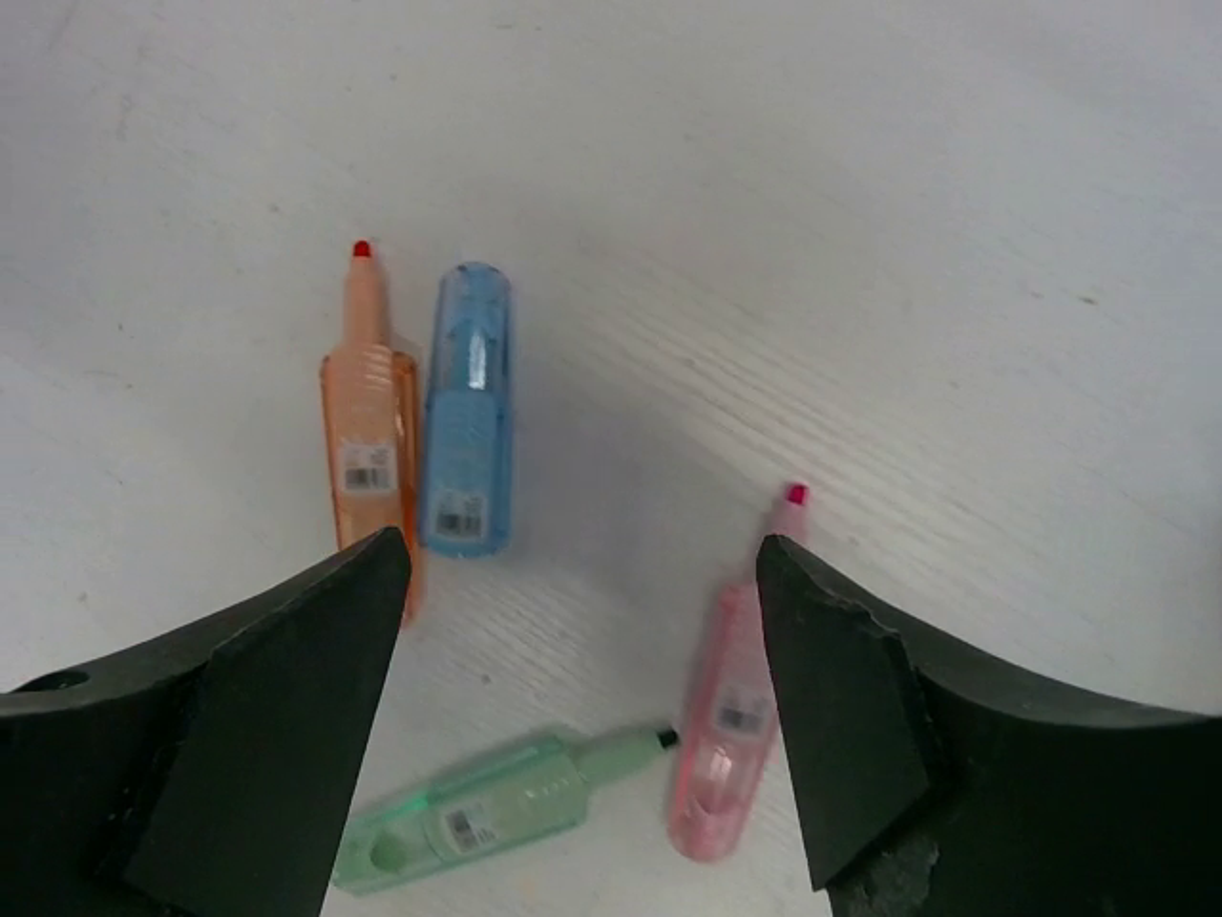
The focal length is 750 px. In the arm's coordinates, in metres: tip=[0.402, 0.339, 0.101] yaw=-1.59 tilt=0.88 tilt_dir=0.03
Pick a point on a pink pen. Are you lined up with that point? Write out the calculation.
Pink pen: pixel (732, 715)
Spot straight below the gripper: (606, 522)
Offset right in the picture ≈ 0.038 m
Offset up in the picture ≈ -0.054 m
Picture right, in the arm's axes = (cos(yaw), sin(yaw)) = (cos(-1.59), sin(-1.59)) = (-0.019, -1.000)
Picture up, in the arm's axes = (-sin(yaw), cos(yaw)) = (1.000, -0.019)
Move = offset right × picture right + offset up × picture up = 0.038 × (-0.019, -1.000) + (-0.054) × (1.000, -0.019) = (-0.055, -0.037) m
New position = tip + move = (0.402, 0.339) + (-0.055, -0.037) = (0.347, 0.302) m
Distance to move = √((-0.055)² + (-0.037)²) = 0.066 m
Lined up (within 0.02 m)? 0.066 ≥ 0.02, so no
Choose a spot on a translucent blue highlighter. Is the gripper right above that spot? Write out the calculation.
Translucent blue highlighter: pixel (468, 405)
Spot straight below the gripper: (606, 522)
Offset right in the picture ≈ -0.039 m
Offset up in the picture ≈ 0.034 m
Picture right, in the arm's axes = (cos(yaw), sin(yaw)) = (cos(-1.59), sin(-1.59)) = (-0.019, -1.000)
Picture up, in the arm's axes = (-sin(yaw), cos(yaw)) = (1.000, -0.019)
Move = offset right × picture right + offset up × picture up = -0.039 × (-0.019, -1.000) + 0.034 × (1.000, -0.019) = (0.035, 0.038) m
New position = tip + move = (0.402, 0.339) + (0.035, 0.038) = (0.437, 0.377) m
Distance to move = √(0.035² + 0.038²) = 0.052 m
Lined up (within 0.02 m)? 0.052 ≥ 0.02, so no
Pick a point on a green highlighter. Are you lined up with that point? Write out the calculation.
Green highlighter: pixel (520, 793)
Spot straight below the gripper: (606, 522)
Offset right in the picture ≈ -0.024 m
Offset up in the picture ≈ -0.080 m
Picture right, in the arm's axes = (cos(yaw), sin(yaw)) = (cos(-1.59), sin(-1.59)) = (-0.019, -1.000)
Picture up, in the arm's axes = (-sin(yaw), cos(yaw)) = (1.000, -0.019)
Move = offset right × picture right + offset up × picture up = -0.024 × (-0.019, -1.000) + (-0.080) × (1.000, -0.019) = (-0.080, 0.026) m
New position = tip + move = (0.402, 0.339) + (-0.080, 0.026) = (0.322, 0.365) m
Distance to move = √((-0.080)² + 0.026²) = 0.084 m
Lined up (within 0.02 m)? 0.084 ≥ 0.02, so no
